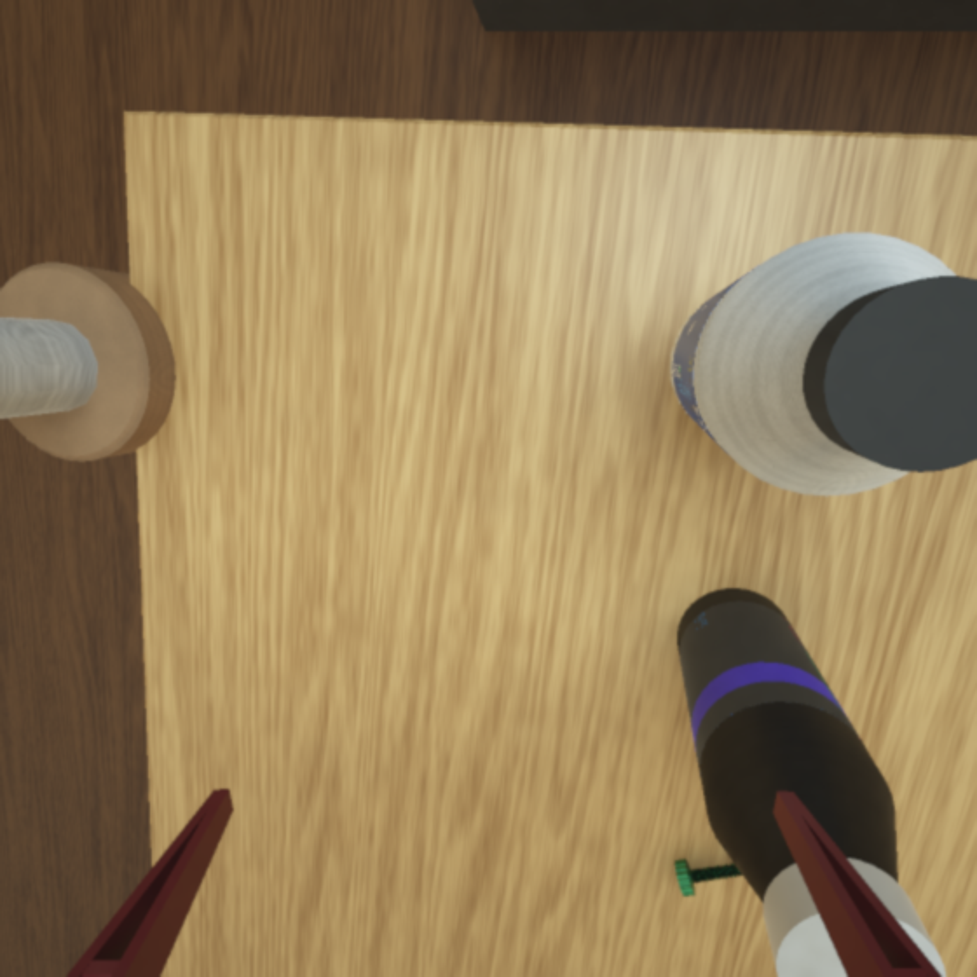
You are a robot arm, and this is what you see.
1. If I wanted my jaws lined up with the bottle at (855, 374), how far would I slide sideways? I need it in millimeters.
Right 56 millimeters
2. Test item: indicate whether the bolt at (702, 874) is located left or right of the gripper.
Right
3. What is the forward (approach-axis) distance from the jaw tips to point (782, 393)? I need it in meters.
Approx. 0.039 meters
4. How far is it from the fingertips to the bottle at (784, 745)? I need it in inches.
Approx. 3.5 inches
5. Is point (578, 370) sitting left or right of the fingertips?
Right
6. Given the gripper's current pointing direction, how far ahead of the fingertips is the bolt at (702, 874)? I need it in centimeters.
Approx. 12.2 centimeters
